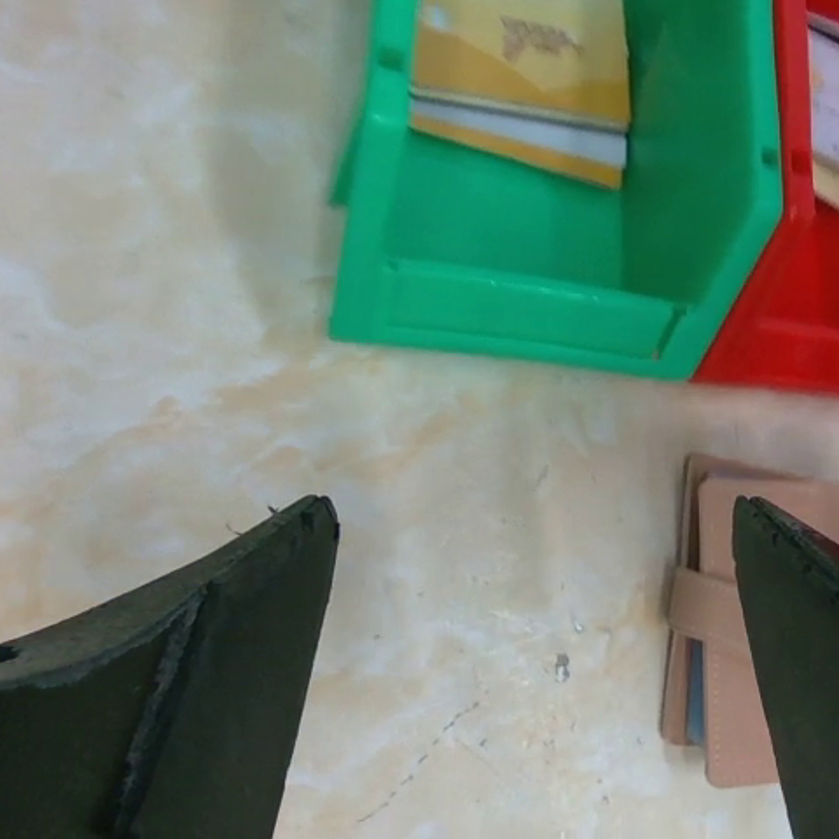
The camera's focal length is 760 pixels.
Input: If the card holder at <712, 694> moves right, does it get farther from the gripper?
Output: Yes
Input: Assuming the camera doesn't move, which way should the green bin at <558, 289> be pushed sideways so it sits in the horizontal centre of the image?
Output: Left
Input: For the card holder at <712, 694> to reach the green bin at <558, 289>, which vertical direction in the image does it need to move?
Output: Up
